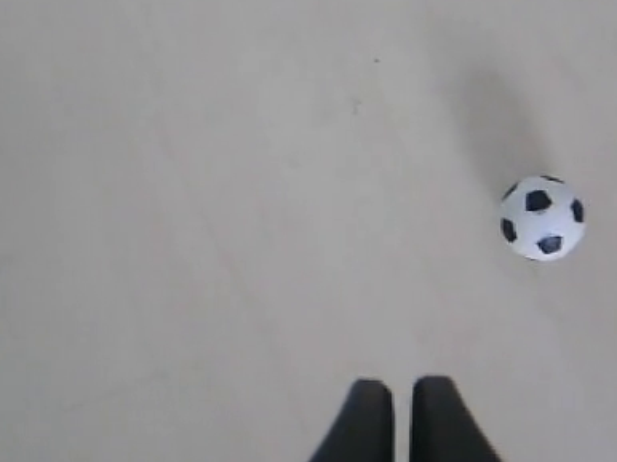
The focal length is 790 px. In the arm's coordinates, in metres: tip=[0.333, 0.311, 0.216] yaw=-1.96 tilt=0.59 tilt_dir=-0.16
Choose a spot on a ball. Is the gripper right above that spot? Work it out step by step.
Ball: pixel (542, 210)
Where the gripper would land: (467, 409)
Offset right in the image ≈ 0.031 m
Offset up in the image ≈ 0.077 m
Image right, in the arm's axes = (cos(yaw), sin(yaw)) = (cos(-1.96), sin(-1.96)) = (-0.379, -0.925)
Image up, in the arm's axes = (-sin(yaw), cos(yaw)) = (0.925, -0.379)
Move = offset right · image right + offset up · image up = 0.031 · (-0.379, -0.925) + 0.077 · (0.925, -0.379) = (0.059, -0.058) m
Target = tip + move = (0.333, 0.311) + (0.059, -0.058) = (0.392, 0.253) m
Length of the move = √(0.059² + (-0.058)²) = 0.083 m
Lined up (within 0.02 m)? 0.083 ≥ 0.02, so no
